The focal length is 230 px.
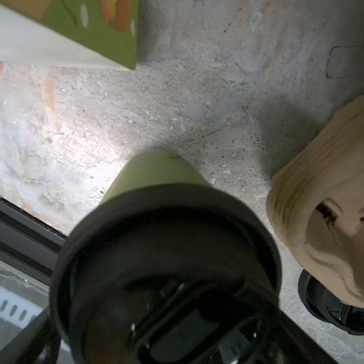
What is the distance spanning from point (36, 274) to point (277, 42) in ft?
0.908

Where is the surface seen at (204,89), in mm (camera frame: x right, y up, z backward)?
(16, 63, -170)

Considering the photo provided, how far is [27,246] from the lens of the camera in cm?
20.2

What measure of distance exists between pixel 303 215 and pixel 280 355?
0.241ft

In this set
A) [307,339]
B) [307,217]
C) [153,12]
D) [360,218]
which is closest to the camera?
[307,339]

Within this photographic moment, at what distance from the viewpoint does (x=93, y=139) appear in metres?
0.176

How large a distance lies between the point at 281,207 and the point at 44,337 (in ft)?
0.426

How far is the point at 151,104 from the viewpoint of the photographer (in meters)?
0.170

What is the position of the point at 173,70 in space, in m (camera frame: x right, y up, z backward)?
(-0.007, 0.075, -0.164)

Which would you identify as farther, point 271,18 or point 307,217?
point 271,18

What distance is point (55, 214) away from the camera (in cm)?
19.5

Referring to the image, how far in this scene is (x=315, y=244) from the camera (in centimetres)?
13.7

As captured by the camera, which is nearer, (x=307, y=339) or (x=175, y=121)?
(x=307, y=339)

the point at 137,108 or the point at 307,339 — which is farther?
the point at 137,108

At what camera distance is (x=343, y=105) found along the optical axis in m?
0.181

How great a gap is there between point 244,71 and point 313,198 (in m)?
0.096

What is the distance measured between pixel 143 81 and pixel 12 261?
0.201 metres

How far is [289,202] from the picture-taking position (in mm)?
134

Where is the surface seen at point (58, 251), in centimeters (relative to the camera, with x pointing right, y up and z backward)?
(-11.9, -6.3, -20.7)

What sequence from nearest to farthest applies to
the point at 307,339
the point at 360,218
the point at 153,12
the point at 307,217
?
the point at 307,339
the point at 307,217
the point at 153,12
the point at 360,218

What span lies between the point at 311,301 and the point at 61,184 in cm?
25.6

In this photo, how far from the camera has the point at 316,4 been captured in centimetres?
15.9

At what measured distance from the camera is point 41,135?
0.563 ft
